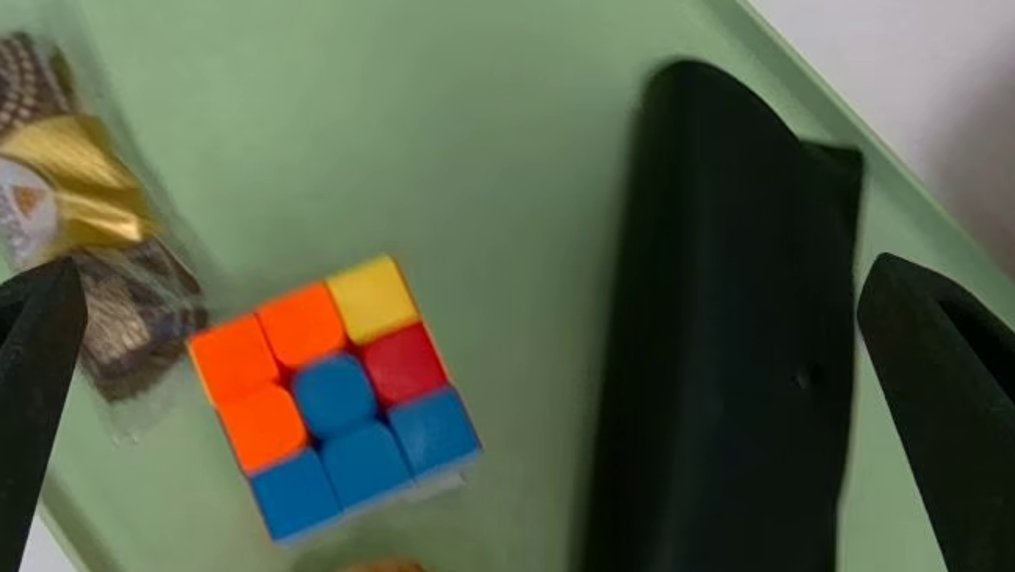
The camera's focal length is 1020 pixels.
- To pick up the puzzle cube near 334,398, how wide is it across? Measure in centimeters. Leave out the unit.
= 5.5
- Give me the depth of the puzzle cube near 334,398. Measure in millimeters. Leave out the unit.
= 249
